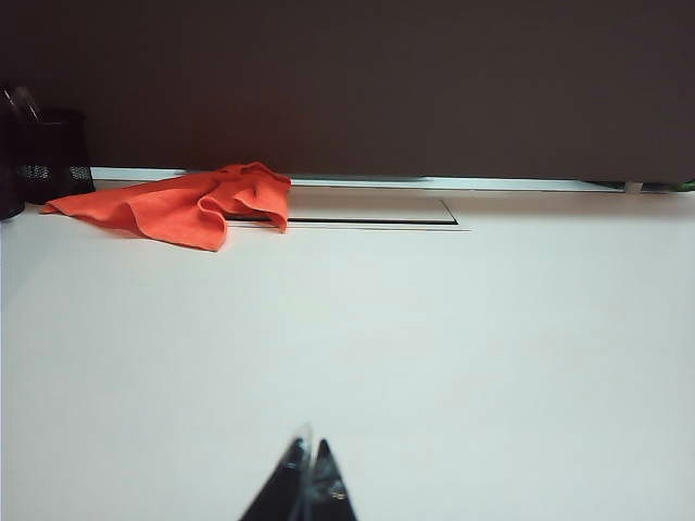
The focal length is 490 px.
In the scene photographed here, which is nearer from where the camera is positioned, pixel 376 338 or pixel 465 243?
pixel 376 338

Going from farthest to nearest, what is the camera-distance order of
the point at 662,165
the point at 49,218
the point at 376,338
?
the point at 662,165, the point at 49,218, the point at 376,338

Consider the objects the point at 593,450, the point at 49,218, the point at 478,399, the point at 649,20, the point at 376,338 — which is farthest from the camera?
the point at 649,20

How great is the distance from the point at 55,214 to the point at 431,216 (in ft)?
1.482

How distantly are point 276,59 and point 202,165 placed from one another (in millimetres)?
175

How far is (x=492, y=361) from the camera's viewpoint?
0.381 metres

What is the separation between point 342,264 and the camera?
20.07 inches

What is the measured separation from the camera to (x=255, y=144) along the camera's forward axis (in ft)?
2.193

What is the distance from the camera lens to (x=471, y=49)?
63.3 cm

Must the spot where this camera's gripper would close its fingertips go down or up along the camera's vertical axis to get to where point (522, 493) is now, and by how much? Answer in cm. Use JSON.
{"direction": "down", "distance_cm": 9.2}

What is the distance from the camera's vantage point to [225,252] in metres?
0.517

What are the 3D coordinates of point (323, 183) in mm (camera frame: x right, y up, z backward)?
(-50, 115, -725)

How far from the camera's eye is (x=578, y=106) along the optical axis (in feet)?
2.249

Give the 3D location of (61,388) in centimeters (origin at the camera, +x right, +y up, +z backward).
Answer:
(-19.6, -8.4, -33.0)

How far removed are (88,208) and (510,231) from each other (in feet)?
1.637

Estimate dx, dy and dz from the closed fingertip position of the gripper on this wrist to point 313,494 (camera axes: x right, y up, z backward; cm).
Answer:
(-1.4, -8.8, -17.2)

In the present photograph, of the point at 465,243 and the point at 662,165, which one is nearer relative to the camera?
the point at 465,243

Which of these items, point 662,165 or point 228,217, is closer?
point 228,217

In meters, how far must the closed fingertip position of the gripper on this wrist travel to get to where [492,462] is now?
0.235

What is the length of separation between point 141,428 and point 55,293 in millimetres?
196

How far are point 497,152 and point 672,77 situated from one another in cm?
25.3

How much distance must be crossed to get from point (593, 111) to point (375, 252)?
0.399m

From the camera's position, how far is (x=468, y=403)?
339mm

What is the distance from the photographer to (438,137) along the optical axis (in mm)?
687

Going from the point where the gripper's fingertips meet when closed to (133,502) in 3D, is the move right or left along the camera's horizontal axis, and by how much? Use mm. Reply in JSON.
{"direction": "left", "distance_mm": 108}

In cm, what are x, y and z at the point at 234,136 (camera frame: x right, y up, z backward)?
(-16.4, 16.8, -66.0)

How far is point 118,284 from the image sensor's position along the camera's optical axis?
1.469 feet
